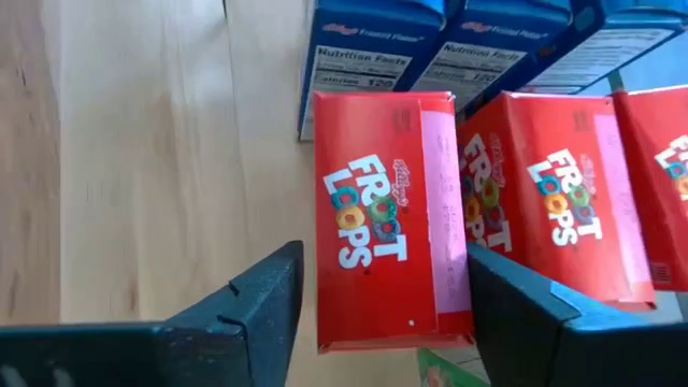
Distance from the claw tips to the shelf red box at column 392, row 270 is estimated at 2.2 centimeters.
Relative to the jaws and in their own frame, the blue cereal box at column 371, row 33 is 0.3 centimeters left, 6.6 centimeters up and 4.2 centimeters forward.
